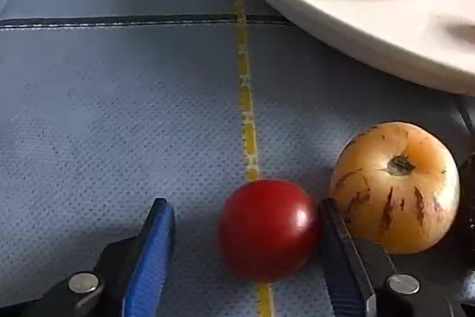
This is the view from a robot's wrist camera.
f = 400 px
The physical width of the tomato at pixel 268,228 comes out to 0.029 m.
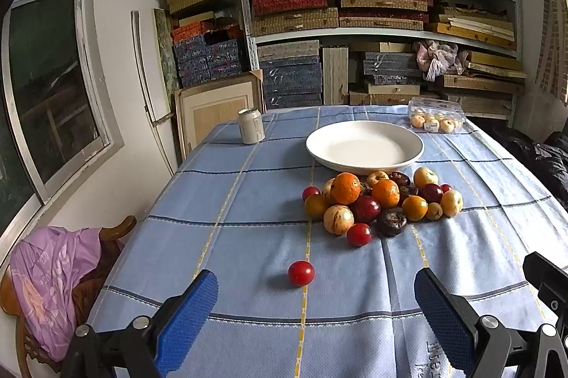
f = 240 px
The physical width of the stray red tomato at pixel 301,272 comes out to 0.030 m.
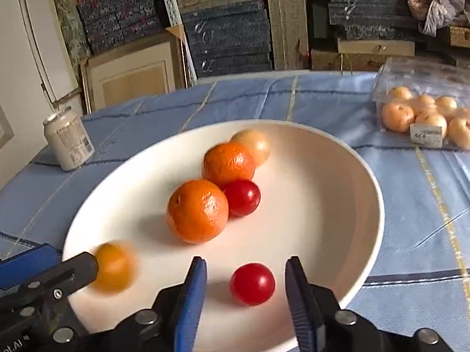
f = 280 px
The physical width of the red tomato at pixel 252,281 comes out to 0.027 m.
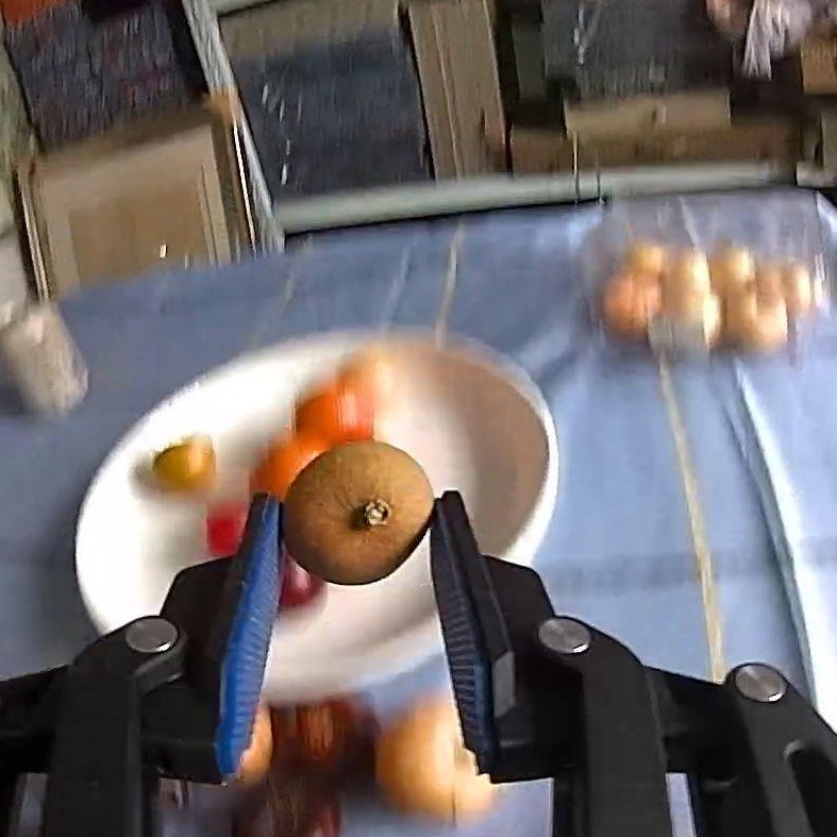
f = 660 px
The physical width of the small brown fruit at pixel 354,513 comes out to 0.025 m.
